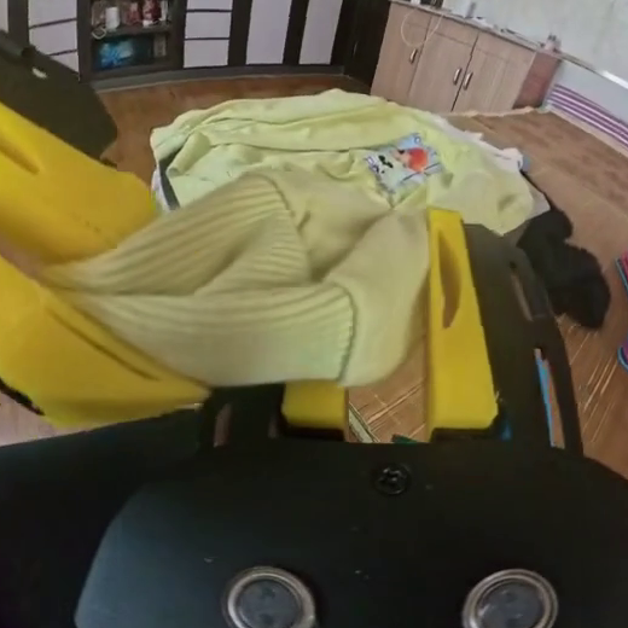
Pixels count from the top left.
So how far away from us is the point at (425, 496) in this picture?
about 5.0 centimeters
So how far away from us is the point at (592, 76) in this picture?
about 137.2 centimeters
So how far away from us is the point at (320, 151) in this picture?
about 72.7 centimeters
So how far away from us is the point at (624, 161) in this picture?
about 134.4 centimeters
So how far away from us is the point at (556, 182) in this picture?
about 97.5 centimeters
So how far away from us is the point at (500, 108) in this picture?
about 168.8 centimeters
